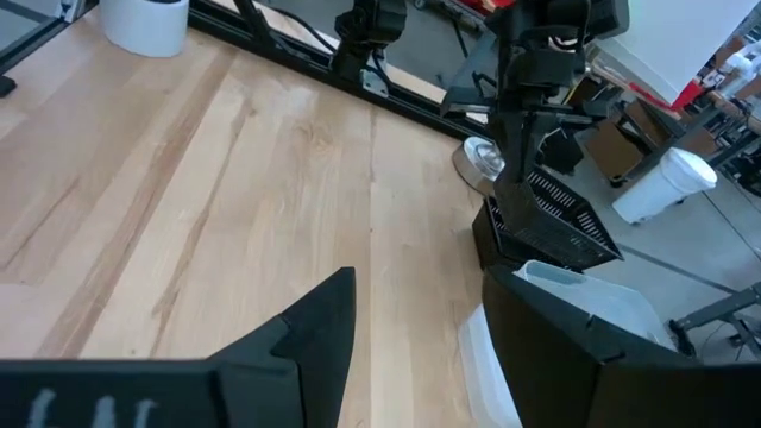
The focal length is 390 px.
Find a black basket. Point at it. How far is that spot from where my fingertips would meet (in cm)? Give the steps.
Where the fingertips would meet: pixel (419, 281), depth ≈ 10.9 cm
Black basket: pixel (551, 219), depth ≈ 41.5 cm
Ahead = object depth - fingertip depth = 41.5 - 10.9 = 30.6 cm
Right of the fingertips ≈ 17.3 cm
Down from the fingertips ≈ -1.5 cm
Total distance = sqrt(ahead^2 + right^2 + down^2) = sqrt(30.6^2 + 17.3^2 + (-1.5)^2) = 35.2 cm
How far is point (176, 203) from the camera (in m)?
0.386
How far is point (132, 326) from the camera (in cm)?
30.0
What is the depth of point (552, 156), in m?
2.948
